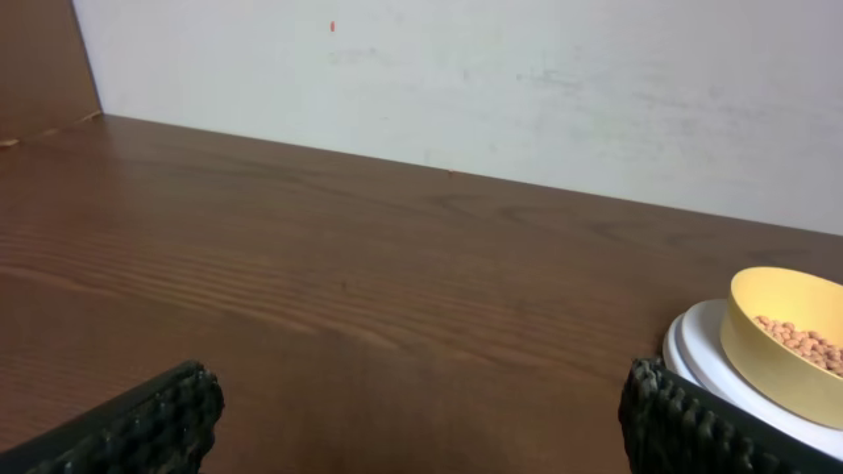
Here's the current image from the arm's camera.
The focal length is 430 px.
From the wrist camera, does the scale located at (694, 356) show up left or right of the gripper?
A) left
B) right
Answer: B
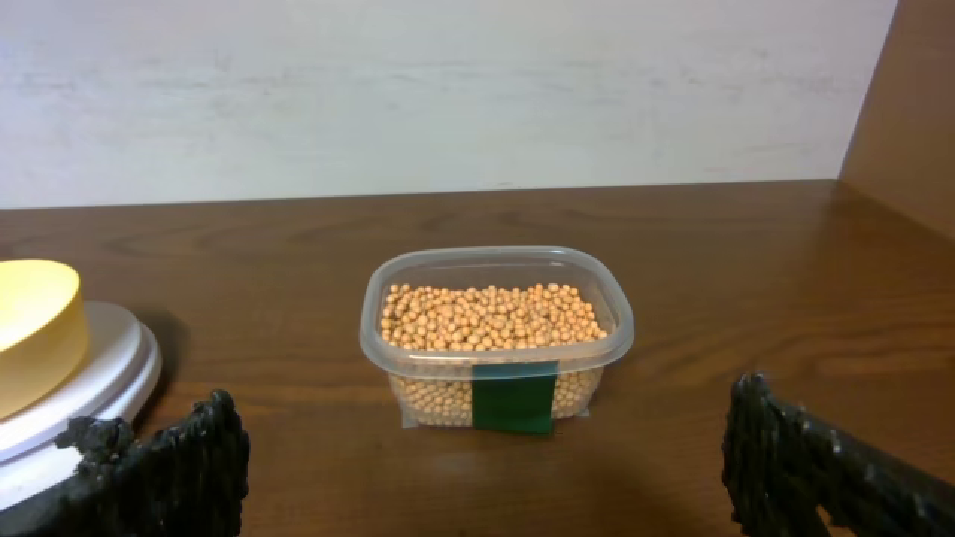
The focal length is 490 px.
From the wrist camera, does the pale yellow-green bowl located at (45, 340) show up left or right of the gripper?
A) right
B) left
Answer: B
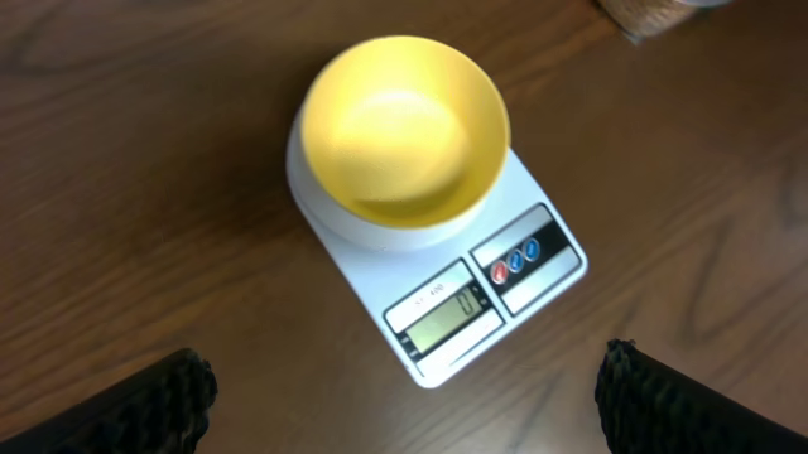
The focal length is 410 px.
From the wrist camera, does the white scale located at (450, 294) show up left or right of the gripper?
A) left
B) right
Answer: B
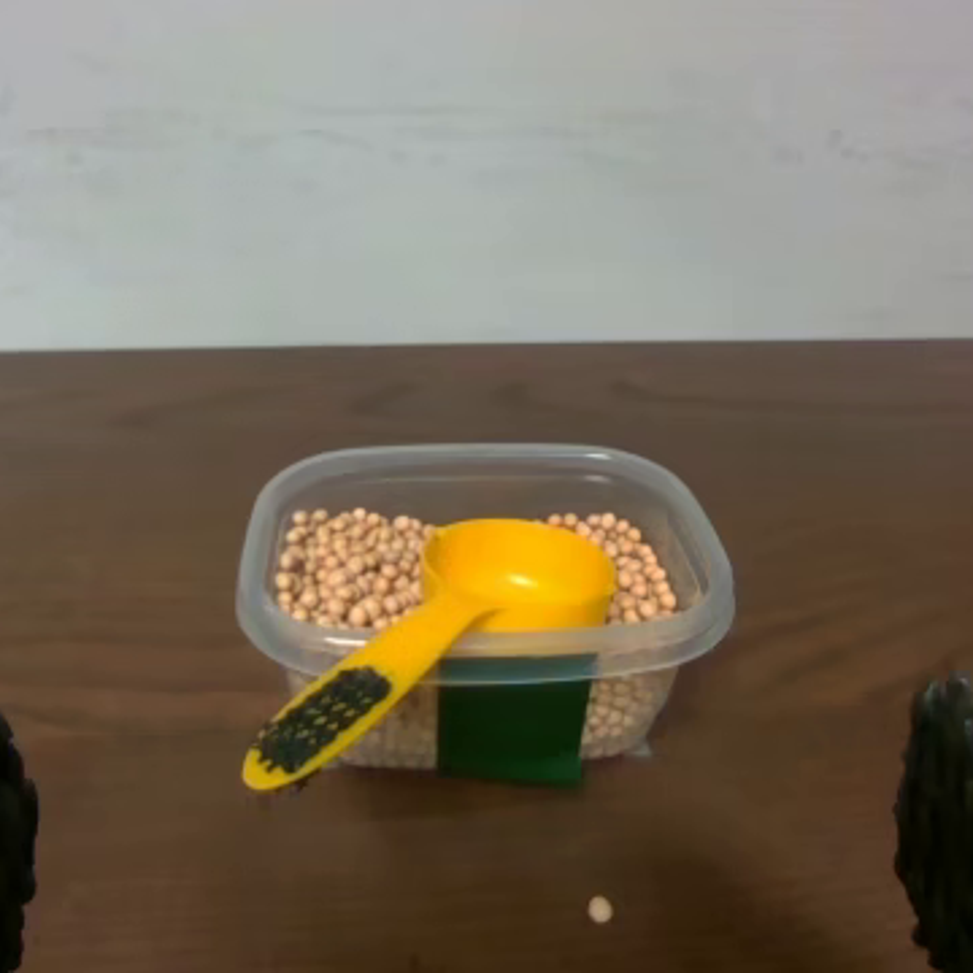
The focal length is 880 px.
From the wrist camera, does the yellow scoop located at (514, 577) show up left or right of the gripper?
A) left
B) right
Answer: B
